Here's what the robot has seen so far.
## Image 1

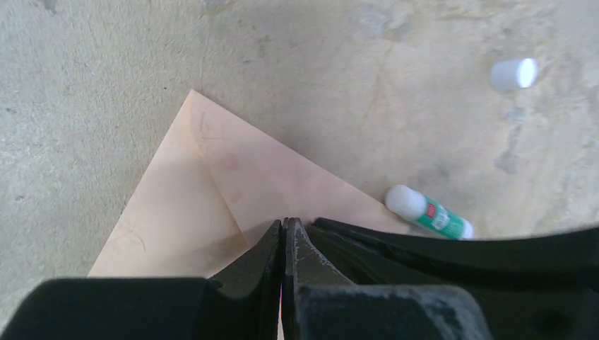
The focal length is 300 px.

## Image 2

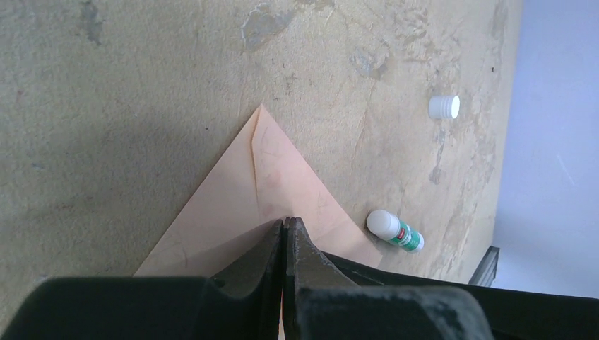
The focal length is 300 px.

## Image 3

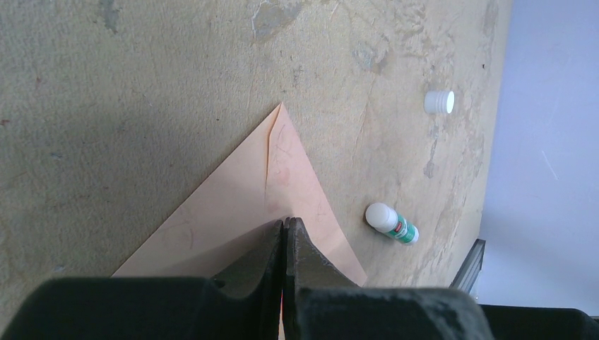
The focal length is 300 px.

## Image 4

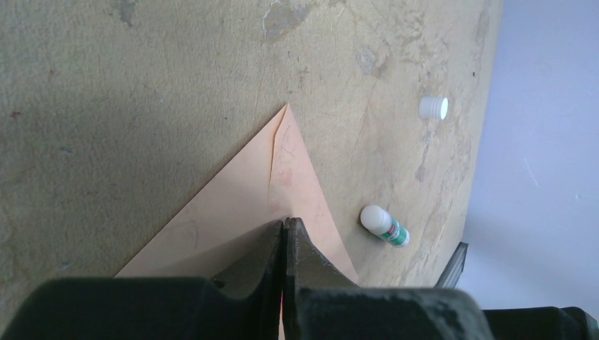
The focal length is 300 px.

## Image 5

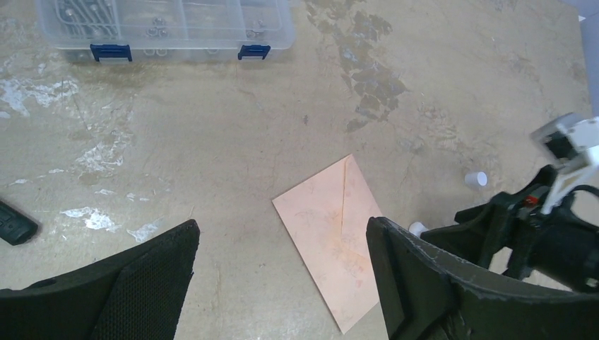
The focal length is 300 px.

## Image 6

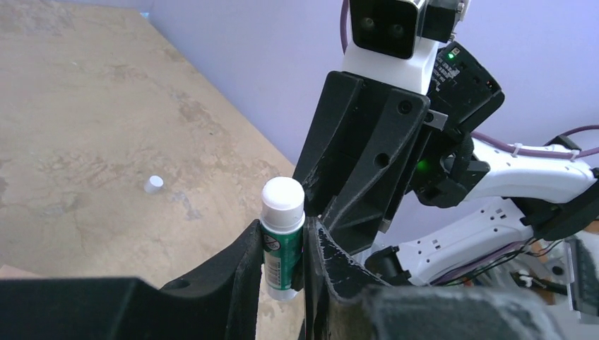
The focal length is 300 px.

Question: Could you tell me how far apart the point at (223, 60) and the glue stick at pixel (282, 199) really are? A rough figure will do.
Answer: 739 mm

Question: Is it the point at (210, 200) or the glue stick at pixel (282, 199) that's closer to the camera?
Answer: the glue stick at pixel (282, 199)

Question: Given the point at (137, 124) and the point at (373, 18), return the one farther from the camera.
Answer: the point at (137, 124)

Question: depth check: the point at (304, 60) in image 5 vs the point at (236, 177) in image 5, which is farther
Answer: the point at (304, 60) in image 5

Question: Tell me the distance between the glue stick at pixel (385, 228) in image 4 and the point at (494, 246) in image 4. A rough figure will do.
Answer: 584 mm

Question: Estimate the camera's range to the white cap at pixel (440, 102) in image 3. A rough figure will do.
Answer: 267 mm

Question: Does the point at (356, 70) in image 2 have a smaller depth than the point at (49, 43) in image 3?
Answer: no

